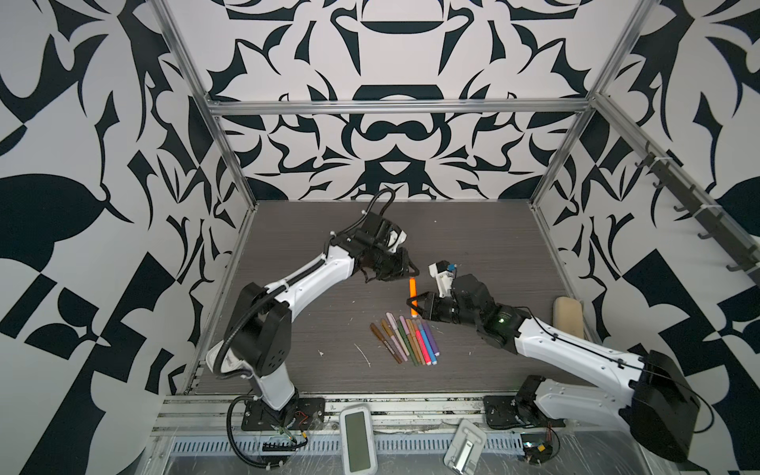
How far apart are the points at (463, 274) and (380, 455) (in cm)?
46.7
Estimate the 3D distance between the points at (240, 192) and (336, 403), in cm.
85.7
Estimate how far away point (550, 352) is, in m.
0.52
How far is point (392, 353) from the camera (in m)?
0.84
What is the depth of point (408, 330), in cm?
88.0
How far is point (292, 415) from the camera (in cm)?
67.6
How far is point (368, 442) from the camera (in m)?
0.67
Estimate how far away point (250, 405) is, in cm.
75.8
